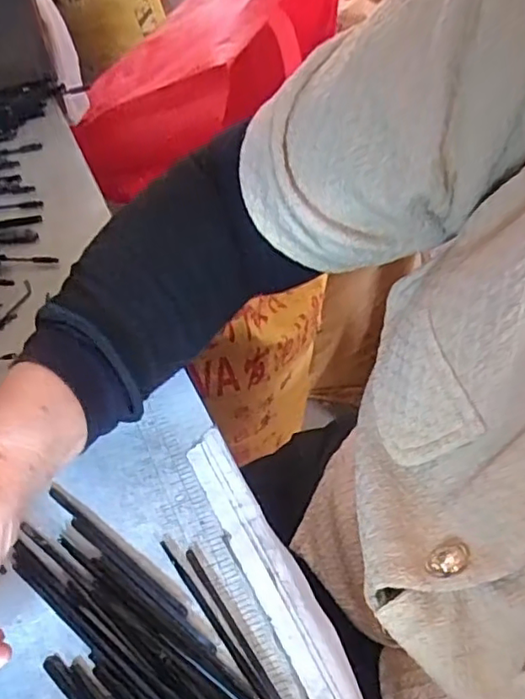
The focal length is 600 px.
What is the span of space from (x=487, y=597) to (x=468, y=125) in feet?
0.589

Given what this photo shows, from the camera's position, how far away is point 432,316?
0.265 metres

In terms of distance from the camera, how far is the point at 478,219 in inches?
10.52

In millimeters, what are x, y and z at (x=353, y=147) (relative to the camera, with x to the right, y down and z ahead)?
(35, -78, 285)

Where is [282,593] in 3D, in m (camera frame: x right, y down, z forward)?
(0.010, 0.115, 0.264)

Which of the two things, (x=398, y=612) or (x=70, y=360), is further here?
(x=70, y=360)

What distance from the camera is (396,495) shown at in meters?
0.283

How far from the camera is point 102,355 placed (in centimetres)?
27.4

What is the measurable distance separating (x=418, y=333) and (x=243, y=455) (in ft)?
1.902

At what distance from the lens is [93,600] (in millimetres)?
257

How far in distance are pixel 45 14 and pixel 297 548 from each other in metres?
0.532

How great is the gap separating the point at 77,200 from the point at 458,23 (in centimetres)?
28.0

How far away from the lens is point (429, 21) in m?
0.257

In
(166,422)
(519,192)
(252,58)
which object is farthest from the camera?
(252,58)

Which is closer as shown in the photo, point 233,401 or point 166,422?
point 166,422

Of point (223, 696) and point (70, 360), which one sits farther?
point (70, 360)

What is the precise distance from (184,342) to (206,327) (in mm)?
19

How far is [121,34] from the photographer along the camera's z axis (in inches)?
57.77

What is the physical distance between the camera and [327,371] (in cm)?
117.7

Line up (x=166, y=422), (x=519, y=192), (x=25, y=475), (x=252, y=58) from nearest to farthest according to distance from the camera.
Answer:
1. (x=25, y=475)
2. (x=519, y=192)
3. (x=166, y=422)
4. (x=252, y=58)

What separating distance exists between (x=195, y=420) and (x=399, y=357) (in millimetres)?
114

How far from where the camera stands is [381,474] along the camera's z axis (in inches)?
11.54

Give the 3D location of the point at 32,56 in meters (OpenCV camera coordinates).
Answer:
(-0.185, -0.219, 0.520)
